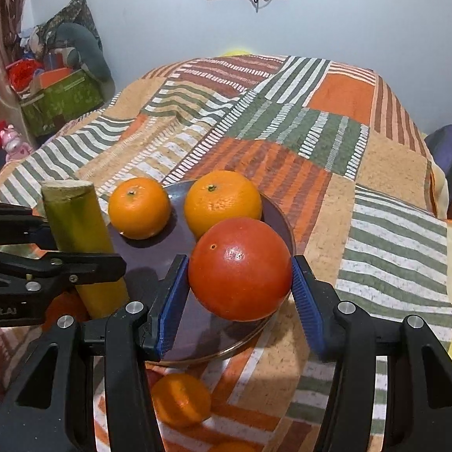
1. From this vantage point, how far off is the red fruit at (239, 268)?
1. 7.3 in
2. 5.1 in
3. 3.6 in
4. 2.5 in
3
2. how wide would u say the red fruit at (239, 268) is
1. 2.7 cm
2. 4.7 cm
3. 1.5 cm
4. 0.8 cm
2
